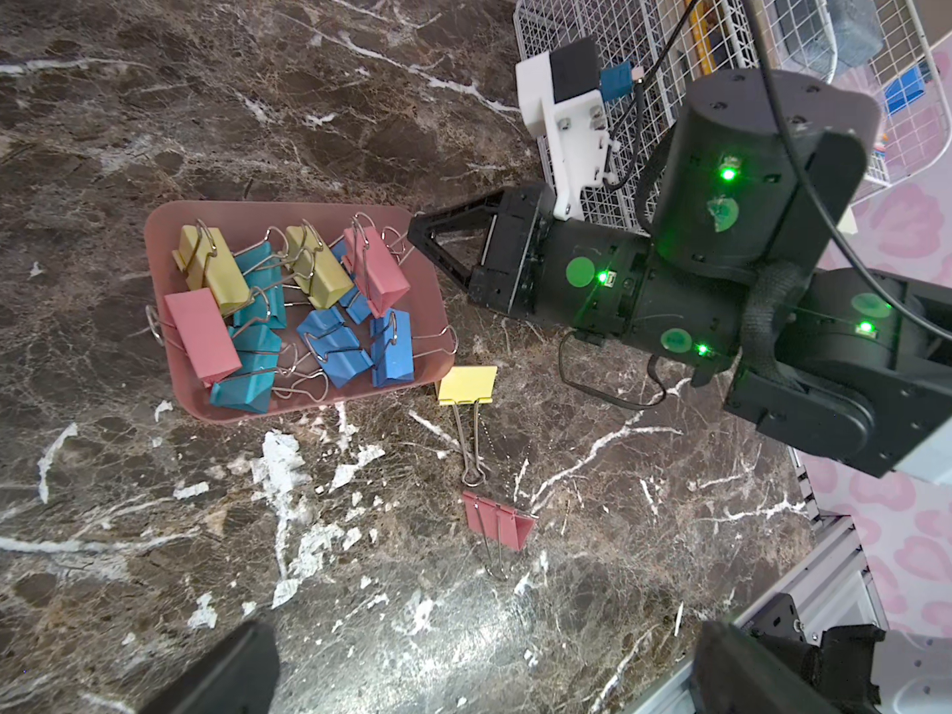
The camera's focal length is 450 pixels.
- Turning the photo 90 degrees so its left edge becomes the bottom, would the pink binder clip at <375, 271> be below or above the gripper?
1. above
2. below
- 2
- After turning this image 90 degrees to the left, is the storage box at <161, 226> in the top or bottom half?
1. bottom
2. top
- 1
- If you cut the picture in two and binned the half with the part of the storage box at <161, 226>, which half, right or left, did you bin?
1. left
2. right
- 1
